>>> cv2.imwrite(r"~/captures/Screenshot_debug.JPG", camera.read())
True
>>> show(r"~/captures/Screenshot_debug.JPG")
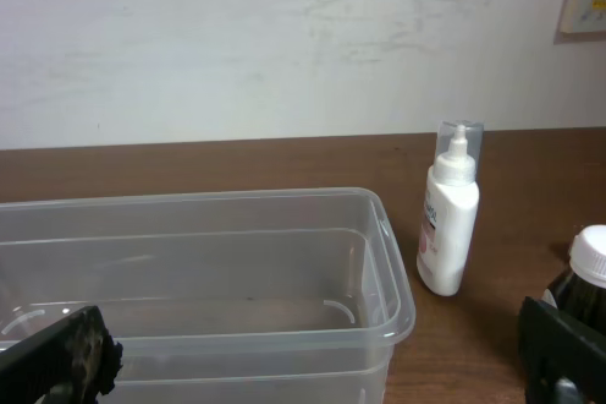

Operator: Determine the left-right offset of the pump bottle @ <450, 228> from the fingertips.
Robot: 11.2 cm to the right
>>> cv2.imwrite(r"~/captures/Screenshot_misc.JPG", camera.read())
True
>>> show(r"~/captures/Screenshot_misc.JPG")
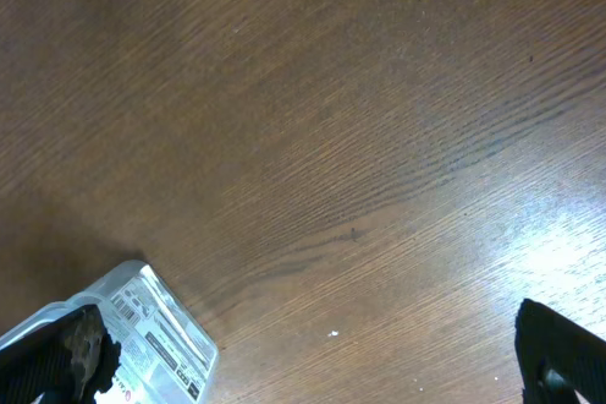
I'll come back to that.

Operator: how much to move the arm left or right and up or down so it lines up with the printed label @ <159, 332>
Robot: 9.4 cm to the left; 13.4 cm down
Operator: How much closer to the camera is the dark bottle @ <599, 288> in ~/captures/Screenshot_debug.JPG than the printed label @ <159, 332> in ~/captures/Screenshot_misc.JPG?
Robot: 6.7 cm
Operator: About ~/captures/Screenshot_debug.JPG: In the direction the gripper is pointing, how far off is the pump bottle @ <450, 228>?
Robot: roughly 17.9 cm
